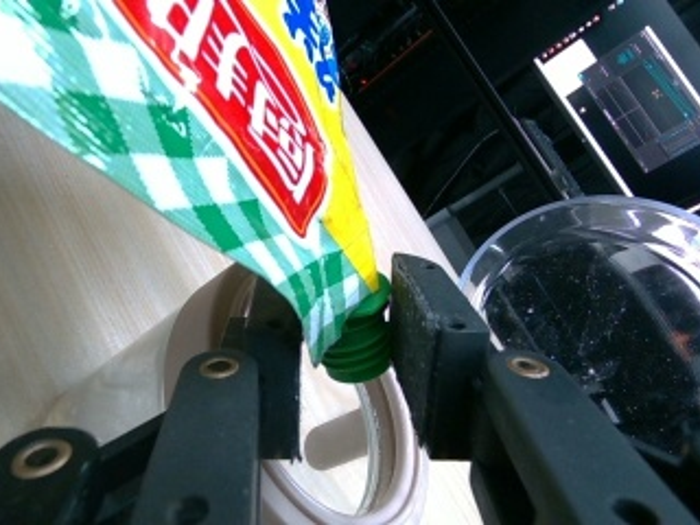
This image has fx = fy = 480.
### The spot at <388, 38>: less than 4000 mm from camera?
Yes

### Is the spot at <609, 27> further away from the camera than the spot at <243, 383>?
Yes

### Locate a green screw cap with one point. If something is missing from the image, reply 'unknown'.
<359, 340>

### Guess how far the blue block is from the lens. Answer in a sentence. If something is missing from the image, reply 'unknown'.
unknown

